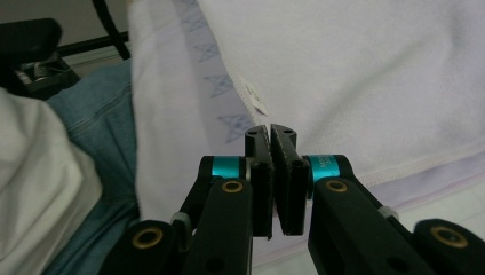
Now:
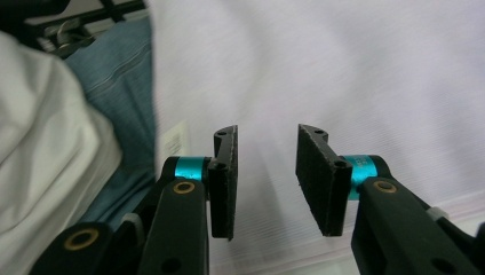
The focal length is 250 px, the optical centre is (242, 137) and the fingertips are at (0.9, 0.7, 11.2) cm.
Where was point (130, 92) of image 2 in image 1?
[111, 129]
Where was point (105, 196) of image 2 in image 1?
[86, 227]
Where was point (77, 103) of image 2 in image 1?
[61, 143]
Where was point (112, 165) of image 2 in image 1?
[94, 198]
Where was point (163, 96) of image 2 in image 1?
[143, 128]
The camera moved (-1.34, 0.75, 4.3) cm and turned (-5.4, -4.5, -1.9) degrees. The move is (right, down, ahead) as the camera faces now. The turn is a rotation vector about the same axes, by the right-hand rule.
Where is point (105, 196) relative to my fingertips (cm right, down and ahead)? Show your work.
In image 1: (86, 227)
Lens distortion: small
With the camera's turn undone = (86, 227) rotated by (5.4, 4.5, 1.9) degrees = (113, 193)
Parallax in x = 113 − 105 = 8 px, too small to triangulate
Estimated depth ≈ 25.3 cm
Right of the camera = (x − centre x) × depth / focal length = (105 − 242) × 25.3 / 250 = -13.9 cm
Down from the camera = (y − centre y) × depth / focal length = (196 − 137) × 25.3 / 250 = 6.0 cm
Offset = (right, down, depth) − fingertips = (-13.9, 6.0, 25.3) − (0.9, 0.7, 11.2) = (-14.8, 5.3, 14.1) cm
Would the fingertips close on that exact spot? no
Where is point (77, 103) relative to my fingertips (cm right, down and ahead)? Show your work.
In image 1: (61, 143)
Lens distortion: small
With the camera's turn undone = (61, 143) rotated by (5.4, 4.5, 1.9) degrees = (89, 114)
Parallax in x = 89 − 77 = 12 px
Pixels from centre = 89 − 242 = -153 px
Depth = (focal length × move right − pixels from centre × move ahead) / parallax = (250 × (-1.34) − (-153) × 4.3) / 12 = (-335 − (-657.9)) / 12 = 322.9 / 12 = 26.9 cm
Right of the camera ≈ -18.0 cm
Down from the camera ≈ -3.6 cm
Offset = (right, down, depth) − fingertips = (-18.0, -3.6, 26.9) − (0.9, 0.7, 11.2) = (-18.9, -4.3, 15.7) cm
Would the fingertips close on that exact spot? no
